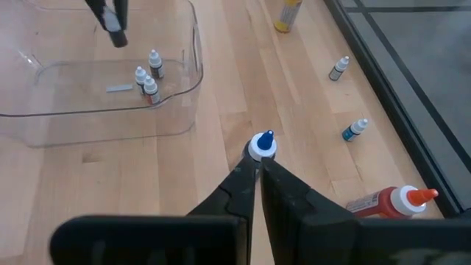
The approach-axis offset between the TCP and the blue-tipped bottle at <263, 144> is 12.3 cm.
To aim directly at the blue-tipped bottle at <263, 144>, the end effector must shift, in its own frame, down.
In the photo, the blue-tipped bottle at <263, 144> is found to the right of the gripper.
